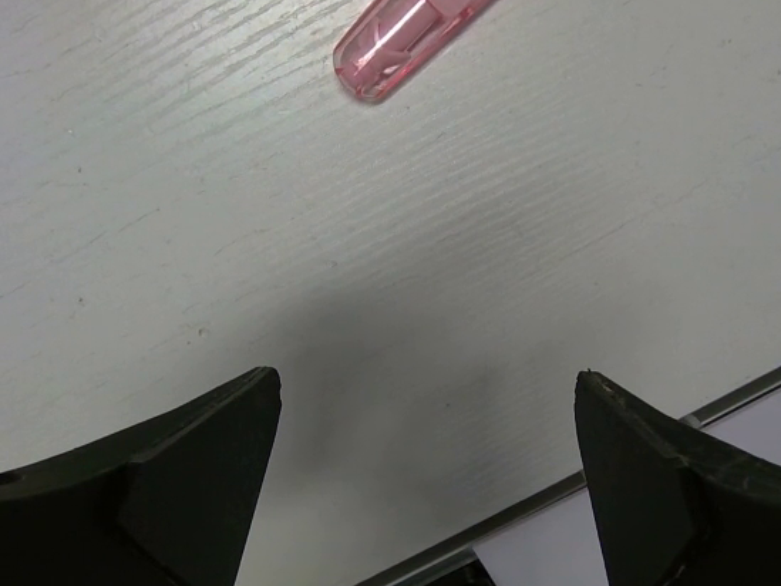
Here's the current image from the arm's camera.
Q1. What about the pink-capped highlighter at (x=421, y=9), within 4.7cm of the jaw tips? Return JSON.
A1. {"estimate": false}

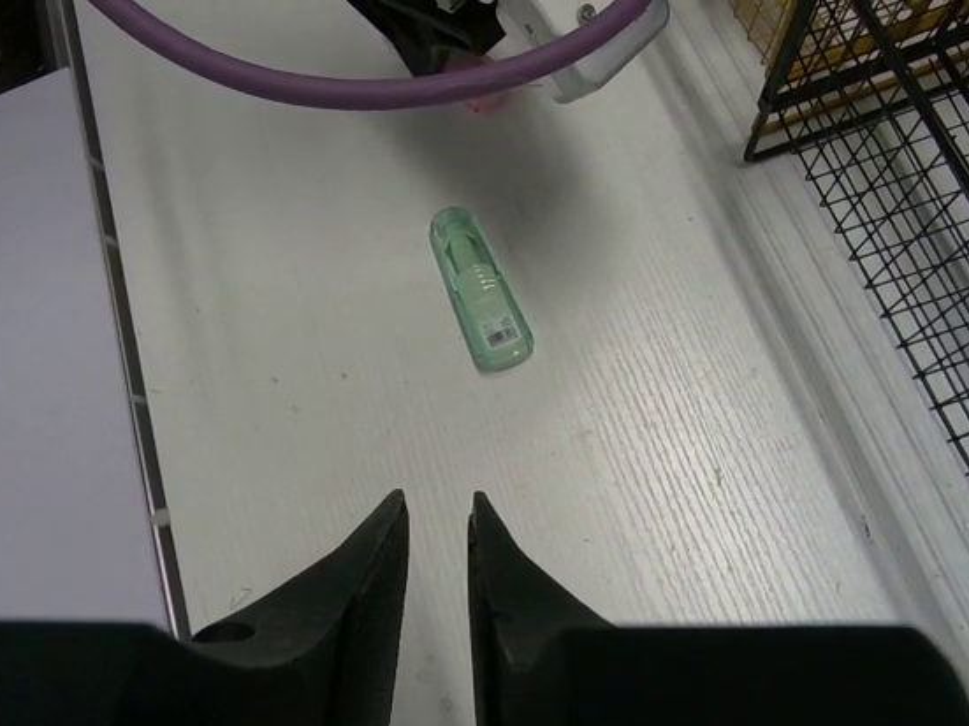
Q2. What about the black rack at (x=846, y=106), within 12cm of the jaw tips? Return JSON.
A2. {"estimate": false}

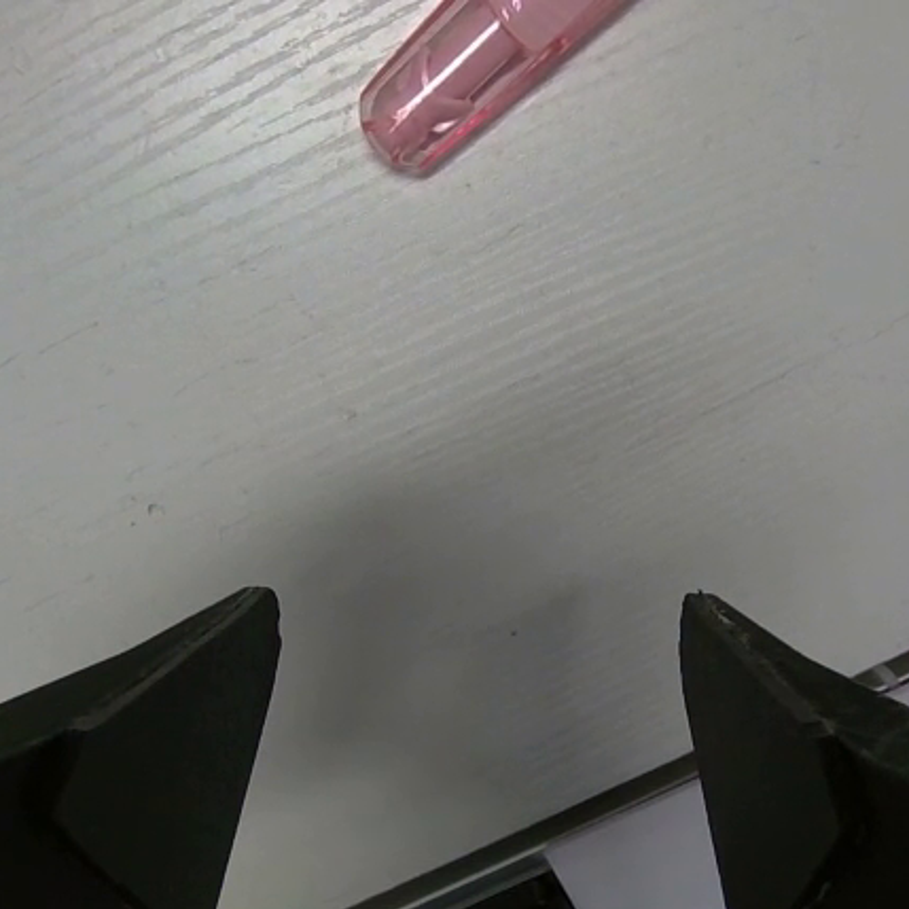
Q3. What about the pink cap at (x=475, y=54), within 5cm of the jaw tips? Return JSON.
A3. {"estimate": false}

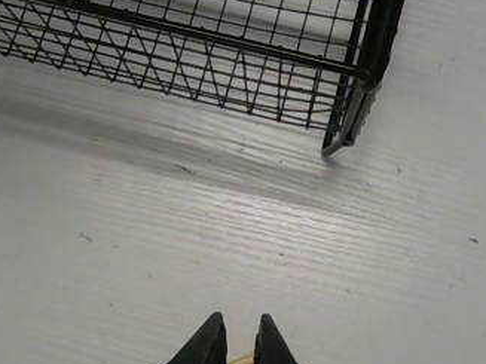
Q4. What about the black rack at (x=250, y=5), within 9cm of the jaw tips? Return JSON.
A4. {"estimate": false}

